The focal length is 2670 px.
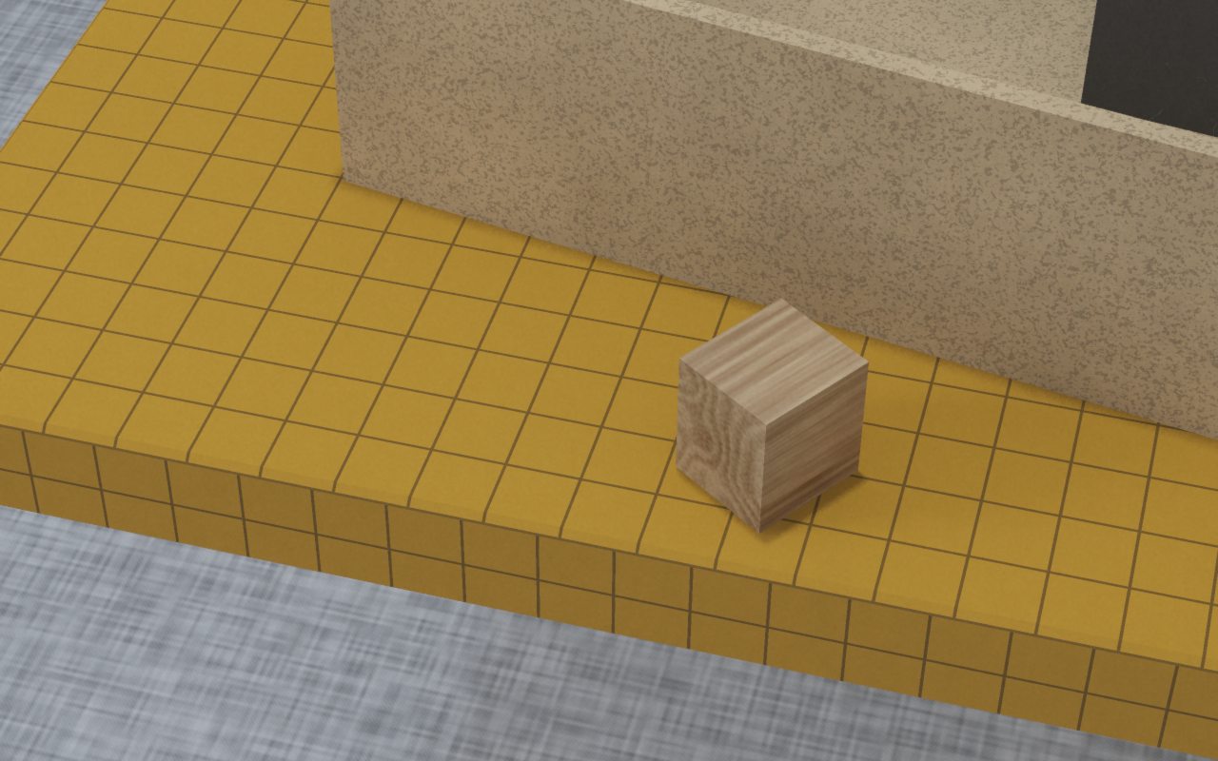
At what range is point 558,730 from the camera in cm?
162.4

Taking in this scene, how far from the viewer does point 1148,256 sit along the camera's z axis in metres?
0.566

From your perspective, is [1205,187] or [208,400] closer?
[1205,187]

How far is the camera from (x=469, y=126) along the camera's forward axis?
0.626 meters

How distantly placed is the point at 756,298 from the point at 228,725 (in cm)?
106.3

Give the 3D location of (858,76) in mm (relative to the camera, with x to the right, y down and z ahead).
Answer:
(53, -65, 568)

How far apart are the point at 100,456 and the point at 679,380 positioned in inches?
5.17

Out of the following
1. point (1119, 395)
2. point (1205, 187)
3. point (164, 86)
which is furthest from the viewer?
point (164, 86)

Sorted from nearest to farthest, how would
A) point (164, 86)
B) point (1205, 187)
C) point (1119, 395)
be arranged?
1. point (1205, 187)
2. point (1119, 395)
3. point (164, 86)

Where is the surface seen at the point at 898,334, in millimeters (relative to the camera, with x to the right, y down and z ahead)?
(66, -11, 610)

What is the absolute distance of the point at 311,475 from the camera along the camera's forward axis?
58.0 centimetres

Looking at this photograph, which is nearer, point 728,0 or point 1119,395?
point 1119,395

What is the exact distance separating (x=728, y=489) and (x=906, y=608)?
46 mm

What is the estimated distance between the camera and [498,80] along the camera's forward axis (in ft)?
2.010

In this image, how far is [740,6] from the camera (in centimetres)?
70.6

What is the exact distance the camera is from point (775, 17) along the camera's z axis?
70.2cm

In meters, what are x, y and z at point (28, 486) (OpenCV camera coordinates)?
(-0.132, 0.024, 0.605)

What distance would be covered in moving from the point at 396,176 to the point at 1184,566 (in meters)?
0.212

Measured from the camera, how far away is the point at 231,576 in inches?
67.51

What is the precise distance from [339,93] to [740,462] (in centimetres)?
14.7

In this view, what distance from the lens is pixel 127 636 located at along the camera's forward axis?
1677 mm

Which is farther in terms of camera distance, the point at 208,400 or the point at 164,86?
the point at 164,86

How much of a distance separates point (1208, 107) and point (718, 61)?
0.484ft
